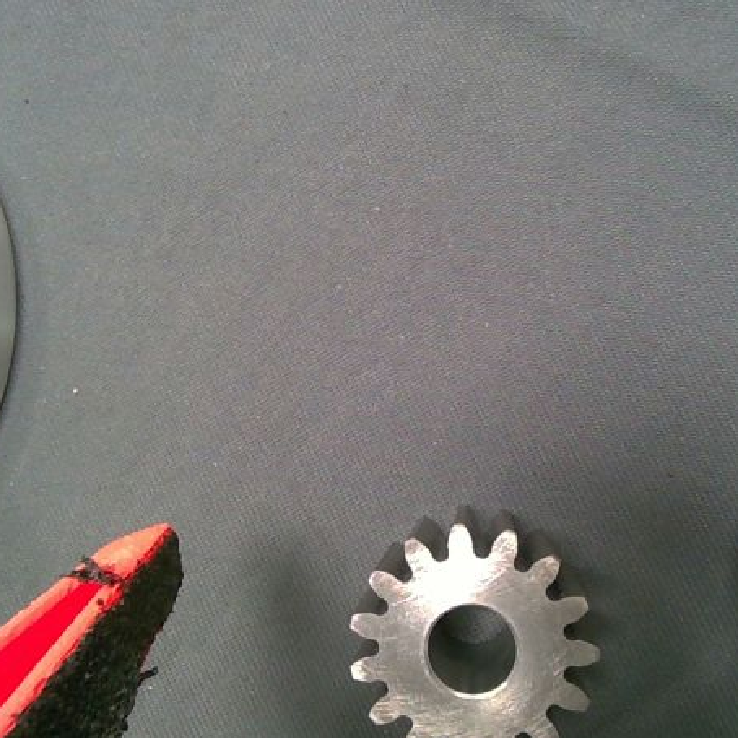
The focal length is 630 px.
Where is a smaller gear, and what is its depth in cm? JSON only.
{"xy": [408, 652], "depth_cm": 10.8}
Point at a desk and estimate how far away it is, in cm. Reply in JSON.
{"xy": [392, 244], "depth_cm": 13.7}
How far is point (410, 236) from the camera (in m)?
0.136
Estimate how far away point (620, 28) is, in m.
0.134
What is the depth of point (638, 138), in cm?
13.3
